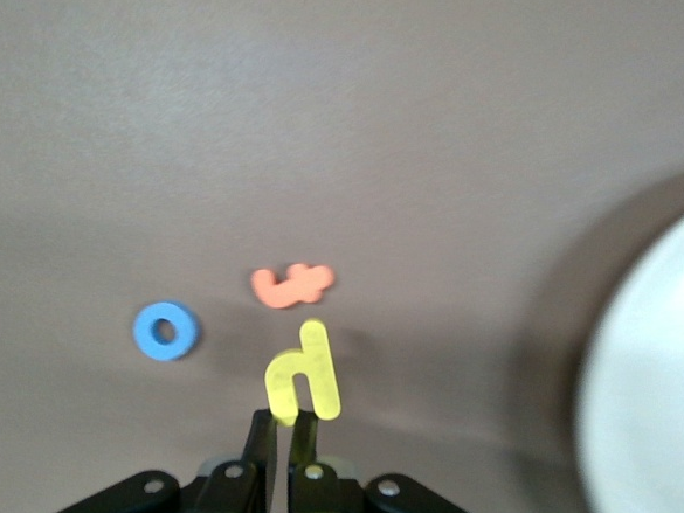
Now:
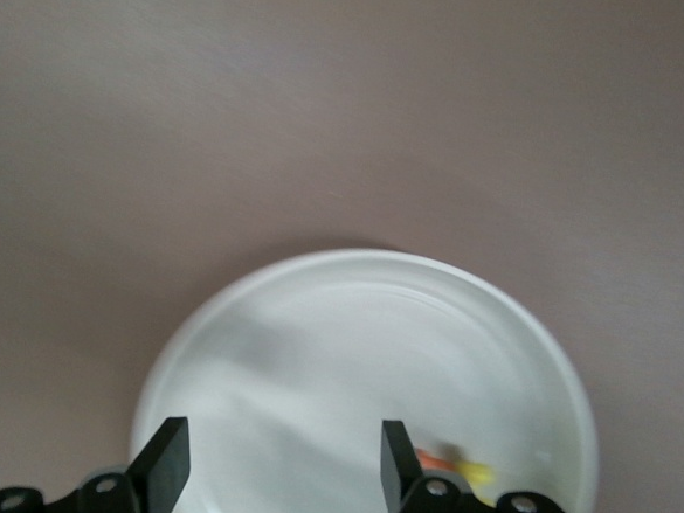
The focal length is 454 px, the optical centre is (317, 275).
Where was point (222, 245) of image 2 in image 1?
[586, 216]
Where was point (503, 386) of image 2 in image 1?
out of view
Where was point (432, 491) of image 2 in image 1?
on the gripper
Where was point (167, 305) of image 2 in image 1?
[539, 299]
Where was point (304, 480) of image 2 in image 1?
out of view
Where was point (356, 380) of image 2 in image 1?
out of view
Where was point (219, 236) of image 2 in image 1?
[580, 207]
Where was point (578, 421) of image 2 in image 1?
out of view
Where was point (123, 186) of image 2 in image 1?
[462, 182]
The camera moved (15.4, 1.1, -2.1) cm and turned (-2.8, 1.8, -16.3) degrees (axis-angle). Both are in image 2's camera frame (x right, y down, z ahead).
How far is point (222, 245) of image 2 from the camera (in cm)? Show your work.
Same point in image 1: (586, 216)
Lens distortion: small
With the camera's turn undone = (586, 216) rotated by (2.8, -1.8, 16.3) degrees = (577, 270)
Disparity in x = 577 - 222 = 355 px
Pixels from centre = 577 - 317 = 260 px
Depth = (focal length * move right - pixels from centre * move ahead) / disparity = (454 * 15.4 - 260 * (-2.1)) / 355 = (6991.6 - (-546)) / 355 = 7537.6 / 355 = 21.2 cm
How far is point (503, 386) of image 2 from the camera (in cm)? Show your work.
Same point in image 1: out of view, so can't triangulate
Depth by eye ≈ 20.5 cm
